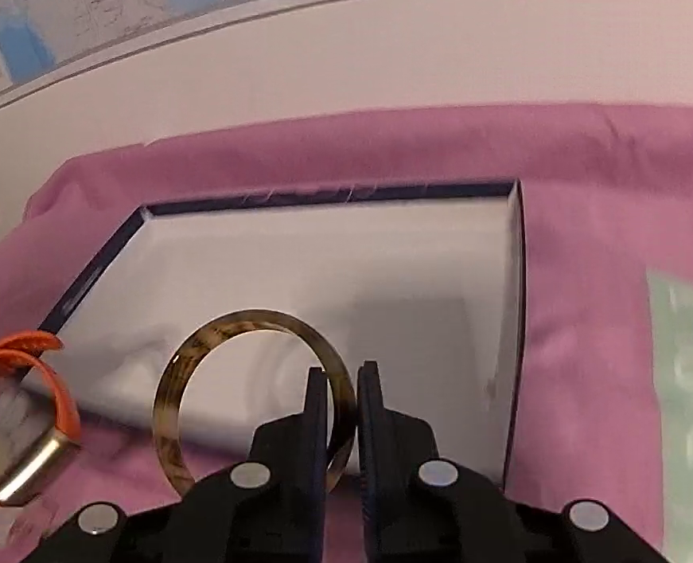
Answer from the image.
The camera sees pixel (x=67, y=403) at a depth of 16 cm.
The camera sees pixel (x=270, y=250) at a depth of 34 cm.
The camera sees pixel (x=633, y=407) at a depth of 19 cm.
The camera sees pixel (x=257, y=179) at a depth of 43 cm.
The camera sees pixel (x=504, y=318) at a depth of 24 cm.
The camera sees pixel (x=453, y=418) at a depth of 21 cm.
Pixel (x=633, y=407) and pixel (x=67, y=403) sit about 24 cm from each other.
